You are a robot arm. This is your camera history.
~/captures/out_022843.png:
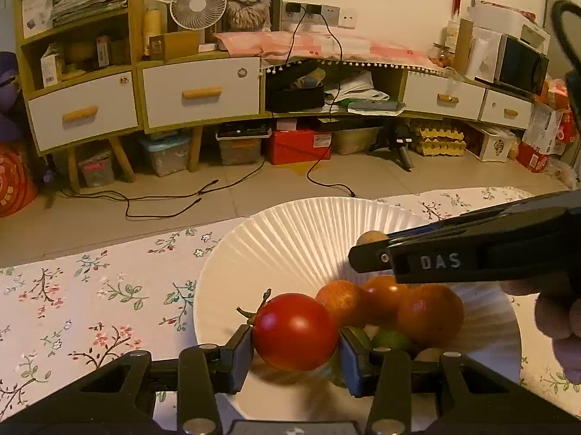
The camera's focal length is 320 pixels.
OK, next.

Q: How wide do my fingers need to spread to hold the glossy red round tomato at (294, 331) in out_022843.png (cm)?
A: Around 3.7 cm.
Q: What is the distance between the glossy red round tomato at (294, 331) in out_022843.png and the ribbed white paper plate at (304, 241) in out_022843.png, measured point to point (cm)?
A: Around 11.8 cm.
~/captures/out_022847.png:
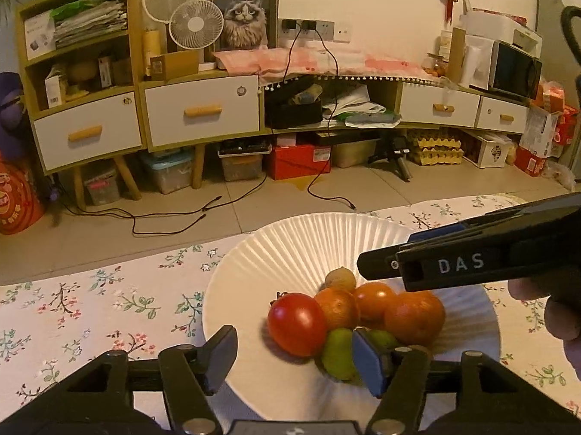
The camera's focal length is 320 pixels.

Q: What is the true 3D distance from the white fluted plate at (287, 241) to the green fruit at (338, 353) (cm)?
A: Around 11.0 cm.
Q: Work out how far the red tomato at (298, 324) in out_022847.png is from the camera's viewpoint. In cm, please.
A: Around 18.6 cm.
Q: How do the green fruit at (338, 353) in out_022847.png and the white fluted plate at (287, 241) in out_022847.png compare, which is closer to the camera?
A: The green fruit.
